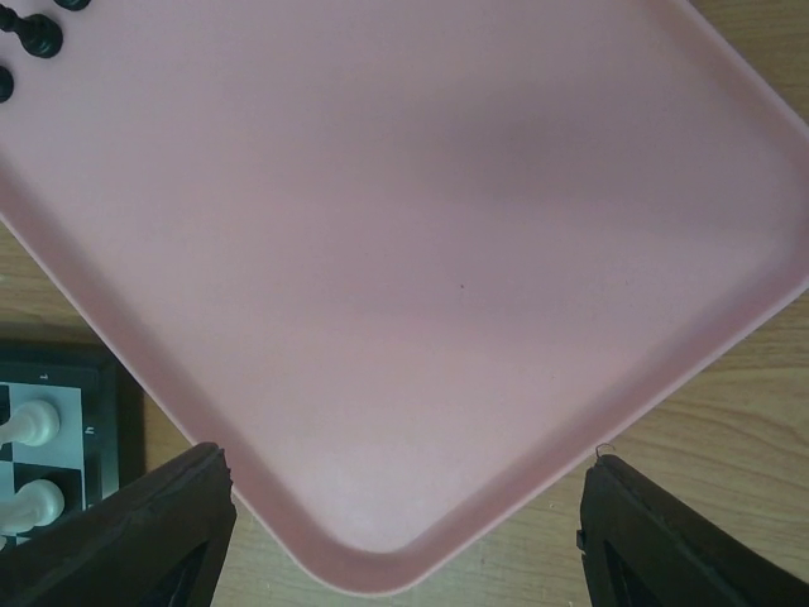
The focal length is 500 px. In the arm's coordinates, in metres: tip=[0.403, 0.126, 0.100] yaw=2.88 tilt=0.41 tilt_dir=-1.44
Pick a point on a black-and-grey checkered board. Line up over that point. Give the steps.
Black-and-grey checkered board: at (63, 462)
Going straight down, the gripper lands at: (450, 378)
Error right in the picture ≈ -0.151 m
Error up in the picture ≈ -0.037 m
Picture right, in the arm's axes = (cos(yaw), sin(yaw)) = (cos(2.88), sin(2.88)) = (-0.966, 0.259)
Picture up, in the arm's axes = (-sin(yaw), cos(yaw)) = (-0.259, -0.966)
Move = error right · picture right + error up · picture up = -0.151 · (-0.966, 0.259) + (-0.037) · (-0.259, -0.966) = (0.155, -0.003) m
Goal = tip + move = (0.403, 0.126) + (0.155, -0.003) = (0.558, 0.123) m
Length of the move = √(0.155² + (-0.003)²) = 0.155 m
Lined up already (within 0.02 m)? 0.155 ≥ 0.02, so no
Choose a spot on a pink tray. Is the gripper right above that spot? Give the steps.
Pink tray: at (402, 249)
Going straight down, the gripper lands at: (450, 378)
Error right in the picture ≈ -0.018 m
Error up in the picture ≈ 0.046 m
Picture right, in the arm's axes = (cos(yaw), sin(yaw)) = (cos(2.88), sin(2.88)) = (-0.966, 0.259)
Picture up, in the arm's axes = (-sin(yaw), cos(yaw)) = (-0.259, -0.966)
Move = error right · picture right + error up · picture up = -0.018 · (-0.966, 0.259) + 0.046 · (-0.259, -0.966) = (0.005, -0.049) m
Goal = tip + move = (0.403, 0.126) + (0.005, -0.049) = (0.408, 0.077) m
Length of the move = √(0.005² + (-0.049)²) = 0.049 m
Lined up (within 0.02 m)? 0.049 ≥ 0.02, so no
